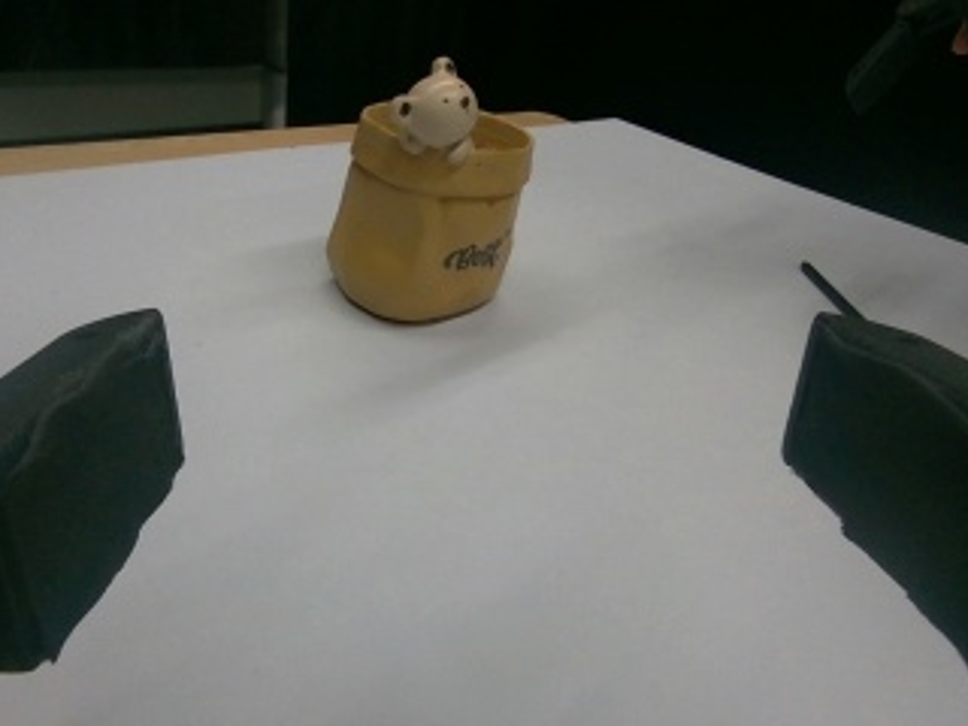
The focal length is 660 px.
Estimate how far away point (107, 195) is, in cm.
35.7
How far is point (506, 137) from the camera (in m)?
0.30
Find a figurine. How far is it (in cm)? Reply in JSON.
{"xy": [437, 110], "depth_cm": 23.3}
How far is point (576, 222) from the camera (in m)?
0.43
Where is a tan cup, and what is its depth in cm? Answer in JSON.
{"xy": [418, 237], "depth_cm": 26.6}
